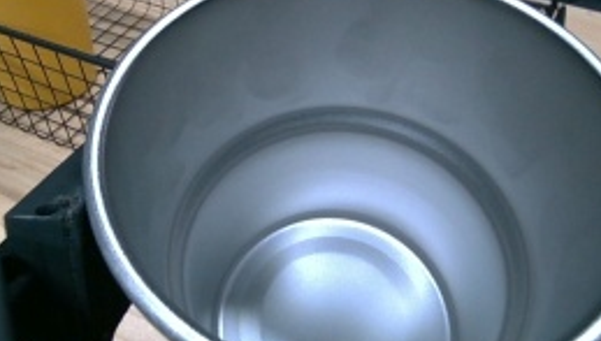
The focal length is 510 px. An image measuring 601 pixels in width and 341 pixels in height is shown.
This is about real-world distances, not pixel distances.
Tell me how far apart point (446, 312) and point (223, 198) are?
0.180 feet

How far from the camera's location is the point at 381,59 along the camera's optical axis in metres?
0.10

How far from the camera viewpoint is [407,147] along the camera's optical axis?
112 mm

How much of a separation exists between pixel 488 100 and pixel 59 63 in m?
0.25

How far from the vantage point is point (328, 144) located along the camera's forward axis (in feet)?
0.38

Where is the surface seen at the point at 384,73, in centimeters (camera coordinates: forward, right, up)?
(10.1, 1.7, 2.0)

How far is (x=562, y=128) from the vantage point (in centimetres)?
8.4

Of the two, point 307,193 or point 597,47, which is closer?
point 307,193

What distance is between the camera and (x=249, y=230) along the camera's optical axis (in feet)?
0.39

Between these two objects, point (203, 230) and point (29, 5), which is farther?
point (29, 5)

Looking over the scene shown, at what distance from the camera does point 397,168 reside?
116 mm

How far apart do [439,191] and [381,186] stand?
14mm

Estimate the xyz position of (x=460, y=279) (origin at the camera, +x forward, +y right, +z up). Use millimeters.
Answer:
(109, 34, -23)

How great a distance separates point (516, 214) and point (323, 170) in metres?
0.04

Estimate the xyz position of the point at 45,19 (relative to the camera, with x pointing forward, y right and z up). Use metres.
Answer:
(0.254, -0.131, 0.078)

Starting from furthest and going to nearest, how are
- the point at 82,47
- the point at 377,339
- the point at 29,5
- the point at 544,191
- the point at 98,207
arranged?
the point at 82,47
the point at 29,5
the point at 377,339
the point at 544,191
the point at 98,207

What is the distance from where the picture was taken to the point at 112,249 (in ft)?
0.19

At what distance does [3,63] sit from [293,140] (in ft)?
0.73

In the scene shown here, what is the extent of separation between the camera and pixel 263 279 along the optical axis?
4.74 inches

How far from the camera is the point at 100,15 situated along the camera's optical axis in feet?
1.21

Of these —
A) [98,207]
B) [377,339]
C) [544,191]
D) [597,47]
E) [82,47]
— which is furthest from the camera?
[597,47]

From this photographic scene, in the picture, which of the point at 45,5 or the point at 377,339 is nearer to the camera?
the point at 377,339

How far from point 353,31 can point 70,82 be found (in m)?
0.25
